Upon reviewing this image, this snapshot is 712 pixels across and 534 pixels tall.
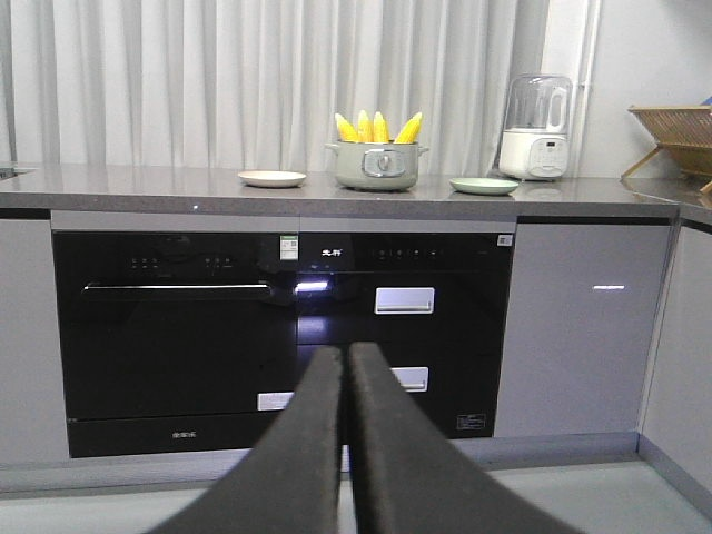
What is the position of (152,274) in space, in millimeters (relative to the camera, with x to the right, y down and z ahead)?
(-473, 77, 1386)

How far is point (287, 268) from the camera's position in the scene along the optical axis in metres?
1.39

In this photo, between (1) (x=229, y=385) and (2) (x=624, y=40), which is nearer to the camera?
(1) (x=229, y=385)

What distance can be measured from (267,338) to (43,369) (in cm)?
56.2

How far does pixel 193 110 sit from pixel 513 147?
110.7cm

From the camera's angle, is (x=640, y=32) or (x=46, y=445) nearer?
(x=46, y=445)

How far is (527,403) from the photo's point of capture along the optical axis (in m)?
1.65

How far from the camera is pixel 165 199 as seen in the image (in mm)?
1343

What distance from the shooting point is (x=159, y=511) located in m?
1.45

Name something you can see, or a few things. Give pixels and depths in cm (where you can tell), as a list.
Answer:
- grey-green pot (375,165): 153.1 cm
- white blender (535,127): 199.3 cm
- pale green plate (484,186)
- cream plate (272,178)

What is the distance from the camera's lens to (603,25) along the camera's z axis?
202.0 cm

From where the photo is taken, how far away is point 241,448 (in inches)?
59.67

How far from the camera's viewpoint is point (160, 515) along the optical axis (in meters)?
1.44

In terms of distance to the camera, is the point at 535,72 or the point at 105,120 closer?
the point at 105,120

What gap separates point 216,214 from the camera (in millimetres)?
1373

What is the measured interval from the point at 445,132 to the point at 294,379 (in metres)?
1.10

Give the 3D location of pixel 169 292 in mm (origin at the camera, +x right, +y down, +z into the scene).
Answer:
(-434, 122, 1392)

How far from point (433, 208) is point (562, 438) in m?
0.87
